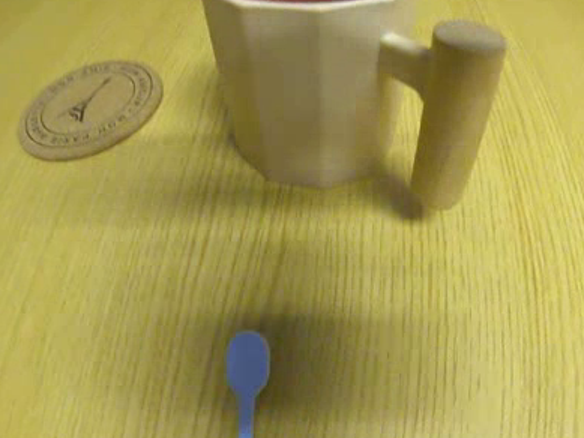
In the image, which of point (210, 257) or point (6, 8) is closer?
point (210, 257)

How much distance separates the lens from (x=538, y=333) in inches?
6.90

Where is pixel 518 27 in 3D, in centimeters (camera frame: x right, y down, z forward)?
(16.5, -16.2, 29.8)

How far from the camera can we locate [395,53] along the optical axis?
0.147m

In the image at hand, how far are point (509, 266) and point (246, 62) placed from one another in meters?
0.140

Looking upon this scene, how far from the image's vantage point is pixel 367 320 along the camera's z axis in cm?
18.1

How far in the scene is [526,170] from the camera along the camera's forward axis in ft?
0.736

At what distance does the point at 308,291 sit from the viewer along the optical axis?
18.9 centimetres

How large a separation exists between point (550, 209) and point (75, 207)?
0.750 ft

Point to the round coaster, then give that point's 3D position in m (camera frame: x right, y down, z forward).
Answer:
[90, 111], at (-0.113, -0.074, 0.259)

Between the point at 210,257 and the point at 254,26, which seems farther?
the point at 210,257

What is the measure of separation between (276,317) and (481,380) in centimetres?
8.5

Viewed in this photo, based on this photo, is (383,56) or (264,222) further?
(264,222)

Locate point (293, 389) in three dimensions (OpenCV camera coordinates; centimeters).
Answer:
(0.2, 7.0, 16.6)

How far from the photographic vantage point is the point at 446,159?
0.545ft

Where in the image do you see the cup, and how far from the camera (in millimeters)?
[311,62], 150 millimeters

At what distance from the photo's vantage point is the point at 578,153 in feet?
0.760

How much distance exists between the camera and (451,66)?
0.427ft

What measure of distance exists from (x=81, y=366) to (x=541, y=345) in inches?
7.37
